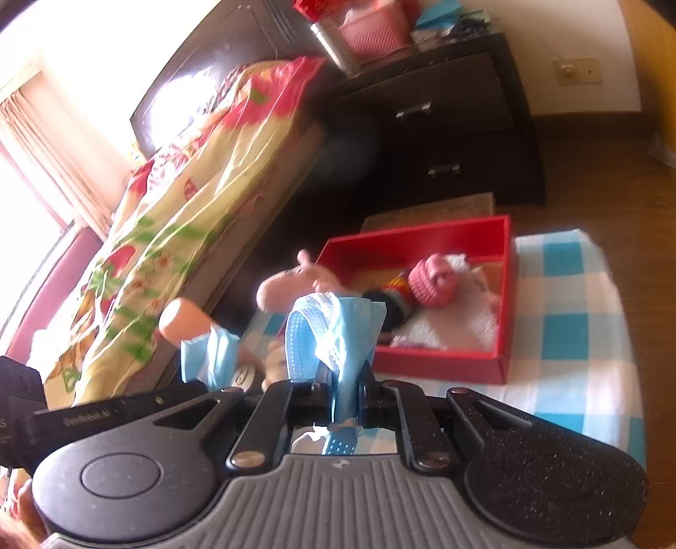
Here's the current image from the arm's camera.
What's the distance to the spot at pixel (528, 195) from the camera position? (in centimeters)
71
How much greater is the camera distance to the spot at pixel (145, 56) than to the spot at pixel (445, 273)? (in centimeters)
78
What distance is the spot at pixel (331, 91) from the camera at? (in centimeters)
71
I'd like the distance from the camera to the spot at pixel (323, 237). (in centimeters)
82
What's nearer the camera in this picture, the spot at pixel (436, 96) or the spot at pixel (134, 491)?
spot at pixel (134, 491)
